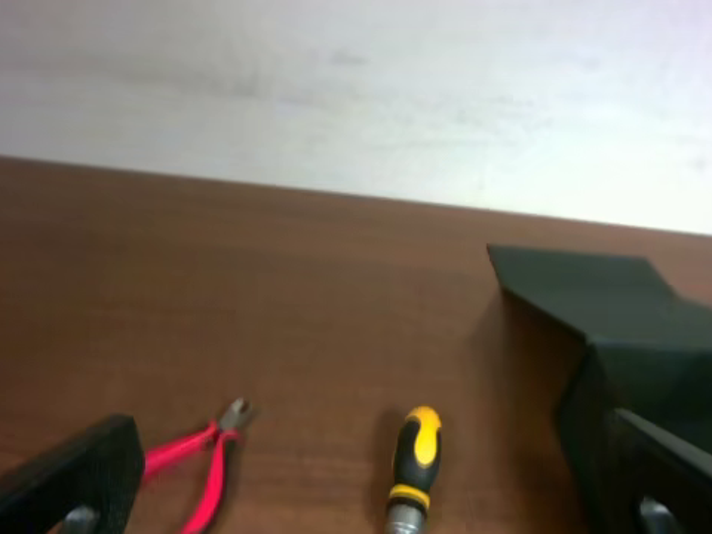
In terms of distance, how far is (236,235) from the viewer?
0.538 meters

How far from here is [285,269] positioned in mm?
497

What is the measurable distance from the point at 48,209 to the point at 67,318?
199 mm

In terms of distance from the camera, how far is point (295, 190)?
0.638 m

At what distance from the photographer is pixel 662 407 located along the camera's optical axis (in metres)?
0.358

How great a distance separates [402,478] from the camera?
0.292m

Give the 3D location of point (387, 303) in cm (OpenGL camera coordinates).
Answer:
(3.1, -3.5, -46.6)

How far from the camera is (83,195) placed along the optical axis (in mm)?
581

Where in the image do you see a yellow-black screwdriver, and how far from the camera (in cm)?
[413,463], 29.6 cm

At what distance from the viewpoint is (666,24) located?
500mm

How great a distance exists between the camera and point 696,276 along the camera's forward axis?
21.76 inches

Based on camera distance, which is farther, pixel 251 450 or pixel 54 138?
pixel 54 138

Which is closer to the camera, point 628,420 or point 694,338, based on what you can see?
point 628,420

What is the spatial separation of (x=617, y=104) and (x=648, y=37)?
7.4 cm

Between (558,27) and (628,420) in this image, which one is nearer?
(628,420)

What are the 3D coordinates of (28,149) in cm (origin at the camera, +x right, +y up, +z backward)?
(-42.8, 15.4, -63.8)

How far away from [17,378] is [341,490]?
251mm

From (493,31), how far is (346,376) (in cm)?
40.0
